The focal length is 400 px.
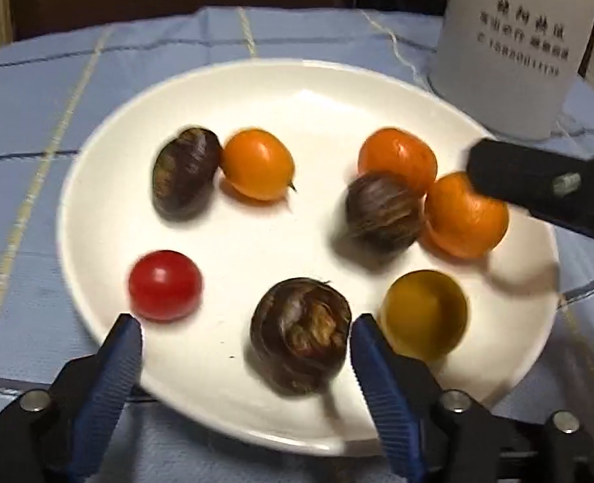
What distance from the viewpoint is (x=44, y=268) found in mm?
178

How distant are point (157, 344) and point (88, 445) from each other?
0.079 metres

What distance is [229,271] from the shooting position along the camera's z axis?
187mm

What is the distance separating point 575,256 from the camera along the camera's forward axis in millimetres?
229

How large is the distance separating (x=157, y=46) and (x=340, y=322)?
33.1cm

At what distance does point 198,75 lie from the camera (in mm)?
244

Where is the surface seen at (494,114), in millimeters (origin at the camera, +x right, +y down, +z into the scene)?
(173, -106, 307)

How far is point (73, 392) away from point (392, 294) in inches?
4.83

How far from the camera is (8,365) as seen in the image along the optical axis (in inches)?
5.57

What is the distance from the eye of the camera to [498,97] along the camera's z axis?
0.295 m

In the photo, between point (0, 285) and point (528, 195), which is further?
point (0, 285)

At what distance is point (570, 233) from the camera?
24.2 cm

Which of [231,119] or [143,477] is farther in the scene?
[231,119]

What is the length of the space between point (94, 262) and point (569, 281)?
0.268 m

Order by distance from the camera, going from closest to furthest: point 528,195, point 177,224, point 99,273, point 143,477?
point 528,195, point 143,477, point 99,273, point 177,224

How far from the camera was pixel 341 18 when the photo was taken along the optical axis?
1.415ft

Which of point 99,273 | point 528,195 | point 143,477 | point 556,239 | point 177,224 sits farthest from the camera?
point 556,239

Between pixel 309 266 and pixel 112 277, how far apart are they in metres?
0.091

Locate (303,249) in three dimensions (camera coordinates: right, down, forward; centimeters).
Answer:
(0.3, 0.4, 20.1)

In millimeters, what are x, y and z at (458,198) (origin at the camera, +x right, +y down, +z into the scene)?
(79, -20, 183)

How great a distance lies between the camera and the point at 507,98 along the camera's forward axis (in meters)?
0.291

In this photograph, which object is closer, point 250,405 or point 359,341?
point 359,341

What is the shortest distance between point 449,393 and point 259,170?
0.472 ft
